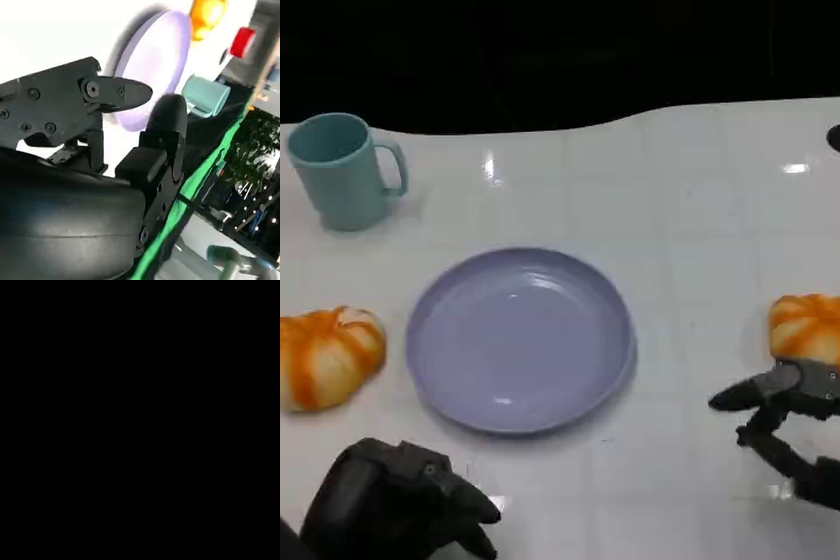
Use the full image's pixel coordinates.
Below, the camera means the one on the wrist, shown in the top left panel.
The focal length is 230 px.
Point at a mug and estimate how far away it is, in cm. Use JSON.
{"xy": [204, 96], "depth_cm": 53.4}
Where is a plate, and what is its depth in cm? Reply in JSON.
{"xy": [154, 65], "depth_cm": 37.2}
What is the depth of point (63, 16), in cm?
19.9
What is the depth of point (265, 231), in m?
4.42
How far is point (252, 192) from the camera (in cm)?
414.9
